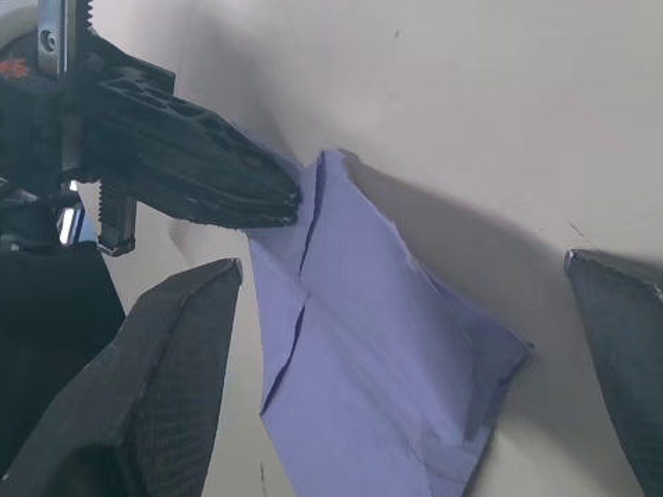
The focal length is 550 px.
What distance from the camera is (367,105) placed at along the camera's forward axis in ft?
0.476

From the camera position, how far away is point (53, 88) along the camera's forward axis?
0.508 ft

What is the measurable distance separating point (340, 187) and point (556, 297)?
0.224 ft

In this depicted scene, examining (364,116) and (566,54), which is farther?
(364,116)

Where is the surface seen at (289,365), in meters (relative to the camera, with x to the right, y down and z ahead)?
(-0.012, 0.035, 0.166)

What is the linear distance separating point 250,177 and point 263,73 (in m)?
0.054

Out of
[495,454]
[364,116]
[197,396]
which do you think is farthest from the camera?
[364,116]

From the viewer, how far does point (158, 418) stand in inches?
2.58

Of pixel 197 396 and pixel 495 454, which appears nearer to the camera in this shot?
pixel 197 396

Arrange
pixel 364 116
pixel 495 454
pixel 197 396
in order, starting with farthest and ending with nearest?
pixel 364 116, pixel 495 454, pixel 197 396

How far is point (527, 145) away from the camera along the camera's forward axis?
0.105 metres

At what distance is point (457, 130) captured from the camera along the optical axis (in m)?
0.119

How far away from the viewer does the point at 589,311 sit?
0.089 metres

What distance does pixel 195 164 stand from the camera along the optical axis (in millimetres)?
160

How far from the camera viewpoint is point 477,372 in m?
0.107

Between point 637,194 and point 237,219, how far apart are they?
10.5cm

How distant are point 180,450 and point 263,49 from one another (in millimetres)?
154

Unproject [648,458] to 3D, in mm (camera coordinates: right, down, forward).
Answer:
(44, 29, 75)

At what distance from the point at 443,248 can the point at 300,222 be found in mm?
56

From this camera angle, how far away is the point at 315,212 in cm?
15.7

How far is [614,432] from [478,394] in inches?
0.99

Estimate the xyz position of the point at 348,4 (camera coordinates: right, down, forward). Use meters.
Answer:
(0.005, -0.070, 0.152)

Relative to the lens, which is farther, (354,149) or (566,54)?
(354,149)
